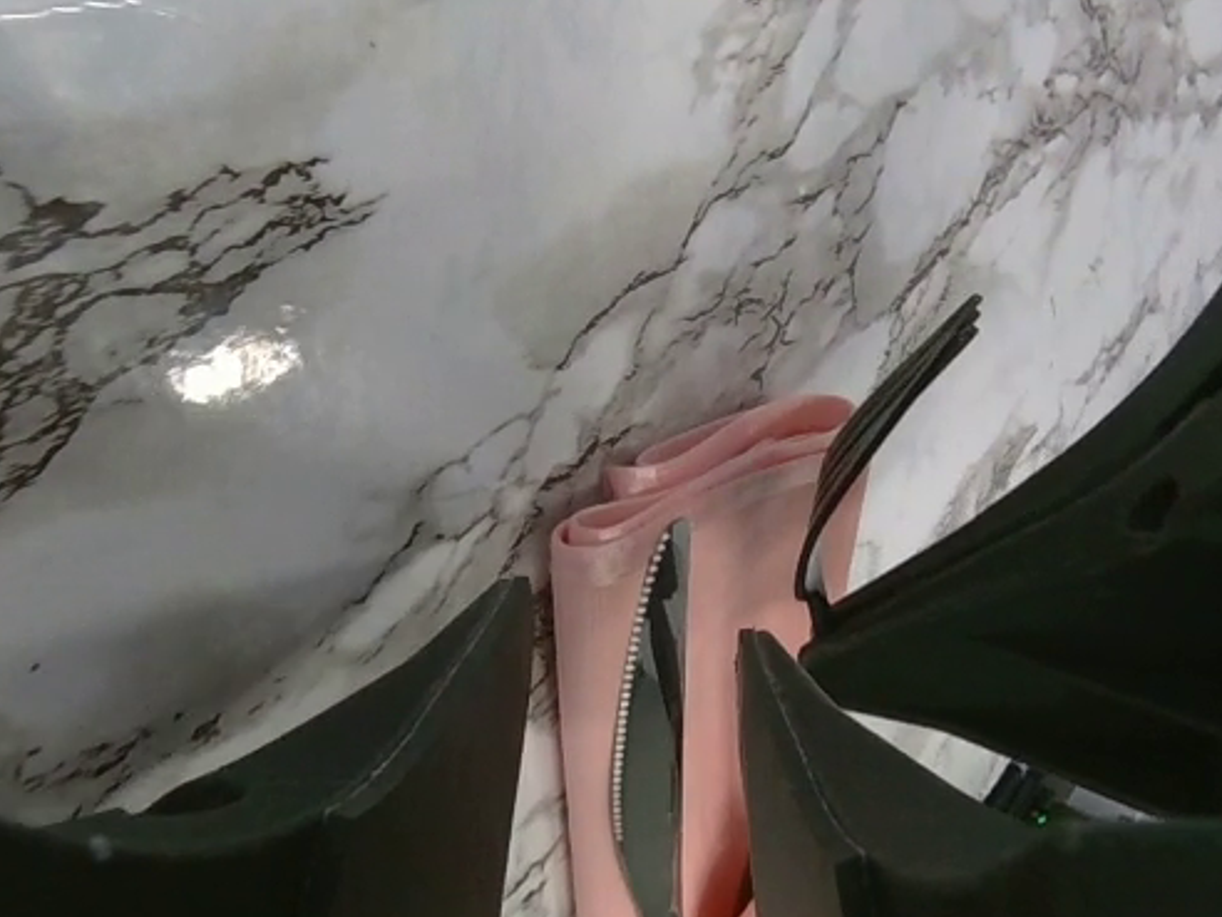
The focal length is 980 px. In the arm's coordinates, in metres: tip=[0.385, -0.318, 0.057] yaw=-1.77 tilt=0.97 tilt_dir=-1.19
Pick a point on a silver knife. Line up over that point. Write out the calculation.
Silver knife: pixel (649, 731)
Going straight down, the gripper lands at: (473, 579)
Gap right in the picture ≈ 0.030 m
Gap up in the picture ≈ -0.043 m
Picture right, in the arm's axes = (cos(yaw), sin(yaw)) = (cos(-1.77), sin(-1.77)) = (-0.198, -0.980)
Picture up, in the arm's axes = (-sin(yaw), cos(yaw)) = (0.980, -0.198)
Move = gap right · picture right + gap up · picture up = 0.030 · (-0.198, -0.980) + (-0.043) · (0.980, -0.198) = (-0.048, -0.021) m
Target = tip + move = (0.385, -0.318) + (-0.048, -0.021) = (0.337, -0.339) m
Distance to move = √((-0.048)² + (-0.021)²) = 0.052 m
Lined up to begin with (within 0.02 m)? 0.052 ≥ 0.02, so no
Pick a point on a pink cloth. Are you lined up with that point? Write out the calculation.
Pink cloth: pixel (736, 475)
Going straight down, the gripper lands at: (473, 579)
Gap right in the picture ≈ 0.055 m
Gap up in the picture ≈ 0.008 m
Picture right, in the arm's axes = (cos(yaw), sin(yaw)) = (cos(-1.77), sin(-1.77)) = (-0.198, -0.980)
Picture up, in the arm's axes = (-sin(yaw), cos(yaw)) = (0.980, -0.198)
Move = gap right · picture right + gap up · picture up = 0.055 · (-0.198, -0.980) + 0.008 · (0.980, -0.198) = (-0.003, -0.055) m
Target = tip + move = (0.385, -0.318) + (-0.003, -0.055) = (0.382, -0.373) m
Distance to move = √((-0.003)² + (-0.055)²) = 0.055 m
Lined up (within 0.02 m)? 0.055 ≥ 0.02, so no
